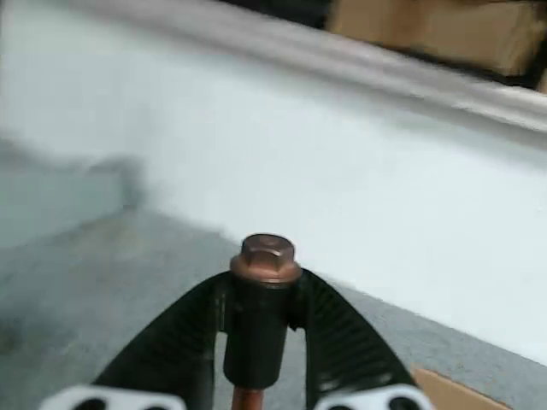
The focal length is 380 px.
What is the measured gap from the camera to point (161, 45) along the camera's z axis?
1.630ft

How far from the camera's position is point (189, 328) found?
0.303 ft

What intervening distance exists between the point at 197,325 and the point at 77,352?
24.0cm

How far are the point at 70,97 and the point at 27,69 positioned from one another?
9.0 centimetres

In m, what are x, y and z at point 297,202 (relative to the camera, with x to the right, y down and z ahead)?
(0.017, -0.003, 0.481)

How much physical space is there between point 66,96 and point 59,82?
0.072 ft

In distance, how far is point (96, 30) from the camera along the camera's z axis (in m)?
0.52

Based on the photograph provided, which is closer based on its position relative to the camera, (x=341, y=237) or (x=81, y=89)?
(x=341, y=237)

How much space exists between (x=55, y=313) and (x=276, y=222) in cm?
26.3

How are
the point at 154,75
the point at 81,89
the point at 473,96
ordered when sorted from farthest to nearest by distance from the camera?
the point at 81,89 > the point at 154,75 > the point at 473,96

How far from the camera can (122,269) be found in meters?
0.39

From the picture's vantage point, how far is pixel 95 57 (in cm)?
53.5

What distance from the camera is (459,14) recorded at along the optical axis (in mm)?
337

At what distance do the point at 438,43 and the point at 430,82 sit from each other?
0.123ft

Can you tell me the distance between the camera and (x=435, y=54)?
35.3cm

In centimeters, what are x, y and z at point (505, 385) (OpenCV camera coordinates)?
(21.5, 17.5, 37.3)

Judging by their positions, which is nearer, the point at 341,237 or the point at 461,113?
the point at 461,113

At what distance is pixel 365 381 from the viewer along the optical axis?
3.08 inches

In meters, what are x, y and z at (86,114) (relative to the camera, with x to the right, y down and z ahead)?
(-0.285, -0.132, 0.560)

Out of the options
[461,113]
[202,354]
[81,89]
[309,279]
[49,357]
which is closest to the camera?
[202,354]

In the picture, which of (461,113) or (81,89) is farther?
(81,89)

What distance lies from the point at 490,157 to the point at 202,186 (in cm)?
34.5

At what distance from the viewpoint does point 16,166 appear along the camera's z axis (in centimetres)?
54.7
